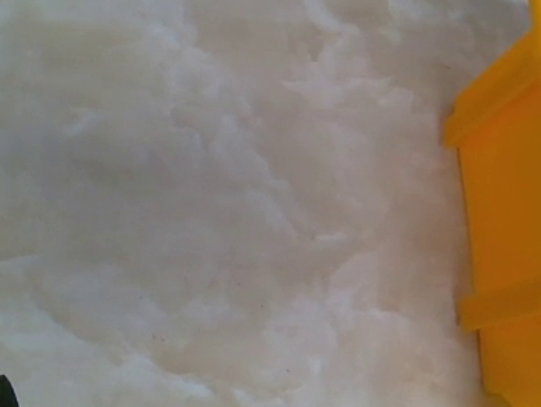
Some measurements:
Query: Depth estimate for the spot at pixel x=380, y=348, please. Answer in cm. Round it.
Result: 23 cm
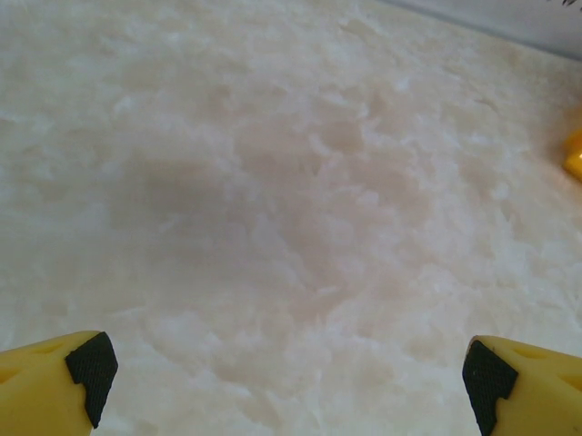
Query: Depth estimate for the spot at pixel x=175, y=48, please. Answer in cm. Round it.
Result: 31 cm
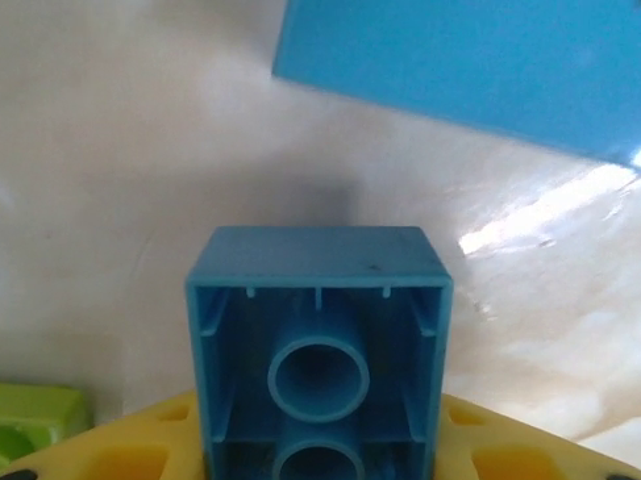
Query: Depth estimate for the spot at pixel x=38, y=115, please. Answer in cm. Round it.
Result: 9 cm
